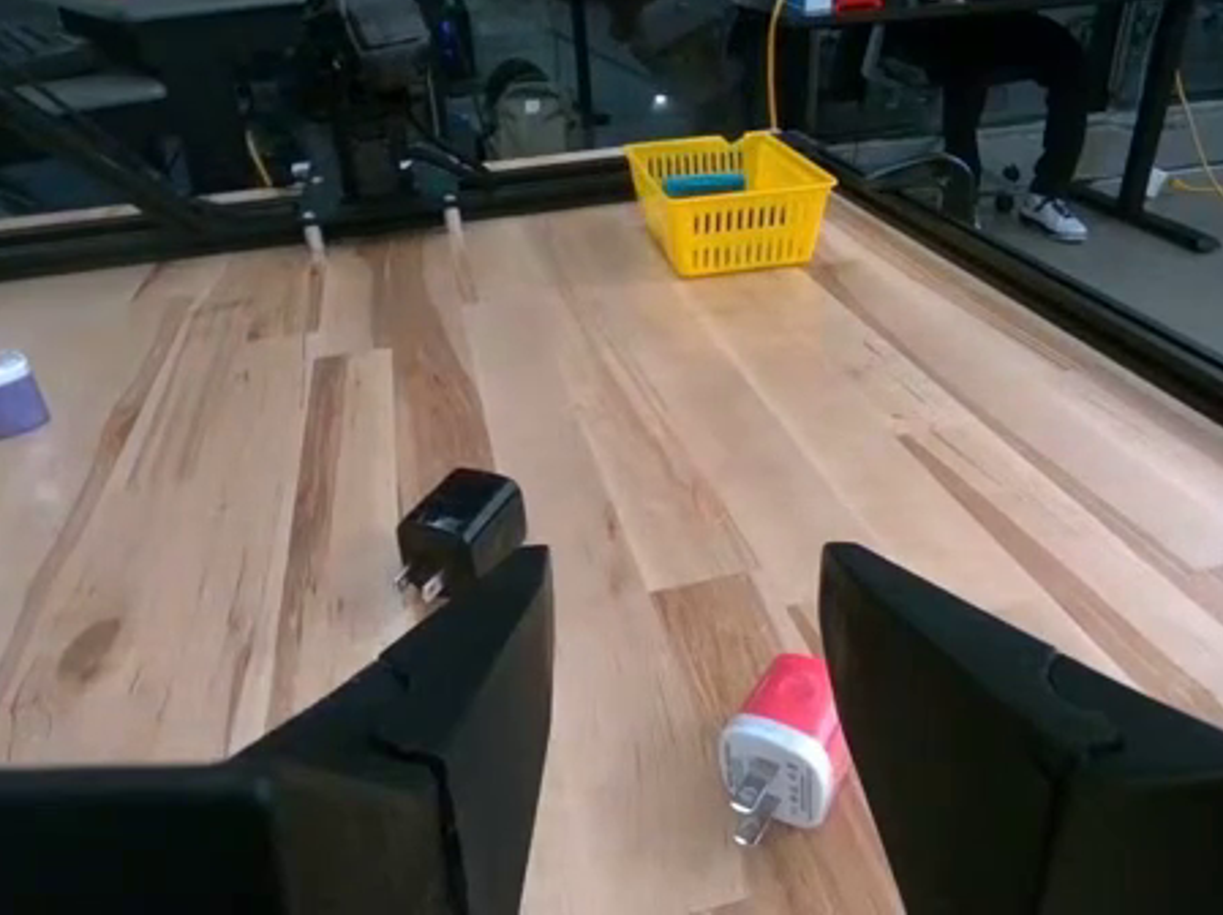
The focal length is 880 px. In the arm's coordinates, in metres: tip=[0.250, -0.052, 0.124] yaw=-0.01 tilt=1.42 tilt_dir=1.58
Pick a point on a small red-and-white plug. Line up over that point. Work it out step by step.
Small red-and-white plug: at (780, 747)
Spot straight below the gripper: below the picture
Error right in the picture ≈ 0.022 m
Error up in the picture ≈ 0.066 m
Picture right, in the arm's axes = (cos(yaw), sin(yaw)) = (cos(-0.01), sin(-0.01)) = (1.000, -0.010)
Picture up, in the arm's axes = (-sin(yaw), cos(yaw)) = (0.010, 1.000)
Move = error right * picture right + error up * picture up = 0.022 * (1.000, -0.010) + 0.066 * (0.010, 1.000) = (0.023, 0.066) m
Target = tip + move = (0.250, -0.052) + (0.023, 0.066) = (0.273, 0.014) m
Length of the move = sqrt(0.023^2 + 0.066^2) = 0.070 m
Lined up before moving (within 0.02 m)? 0.070 >= 0.02, so no
